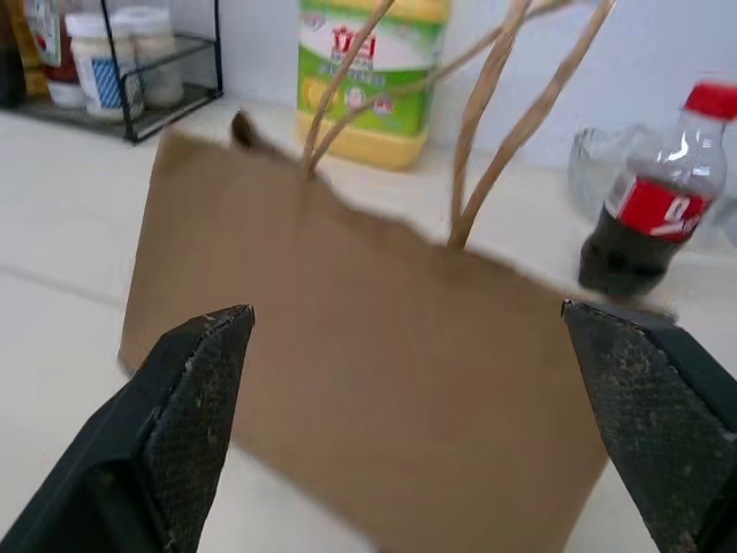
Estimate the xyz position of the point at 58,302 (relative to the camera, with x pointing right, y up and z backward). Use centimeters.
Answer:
(-19.3, -1.6, -28.7)

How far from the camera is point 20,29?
495mm

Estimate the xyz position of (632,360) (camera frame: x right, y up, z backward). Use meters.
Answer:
(0.046, -0.014, -0.077)

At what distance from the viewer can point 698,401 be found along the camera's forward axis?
0.062 meters

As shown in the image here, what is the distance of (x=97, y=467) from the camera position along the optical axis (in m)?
0.055

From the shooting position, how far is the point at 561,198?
50.4cm

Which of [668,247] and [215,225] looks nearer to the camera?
[215,225]

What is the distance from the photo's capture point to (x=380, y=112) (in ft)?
1.551

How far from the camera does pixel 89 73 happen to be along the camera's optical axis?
0.477 meters

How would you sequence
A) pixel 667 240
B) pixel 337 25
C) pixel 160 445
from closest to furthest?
pixel 160 445 → pixel 667 240 → pixel 337 25

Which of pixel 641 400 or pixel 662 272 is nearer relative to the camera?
pixel 641 400

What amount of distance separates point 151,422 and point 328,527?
0.538ft

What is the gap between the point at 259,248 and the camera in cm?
19.3

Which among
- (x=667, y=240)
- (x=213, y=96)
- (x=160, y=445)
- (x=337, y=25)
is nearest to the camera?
(x=160, y=445)

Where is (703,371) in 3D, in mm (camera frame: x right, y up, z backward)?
(50, -14, -66)

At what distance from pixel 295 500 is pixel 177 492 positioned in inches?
6.17

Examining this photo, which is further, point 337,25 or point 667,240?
point 337,25

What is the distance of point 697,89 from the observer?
0.294 metres

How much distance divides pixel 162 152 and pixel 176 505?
17.7cm

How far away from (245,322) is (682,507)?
83 millimetres

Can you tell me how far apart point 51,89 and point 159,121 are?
0.129m

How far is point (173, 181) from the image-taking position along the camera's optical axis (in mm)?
205

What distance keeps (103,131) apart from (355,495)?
1.597ft
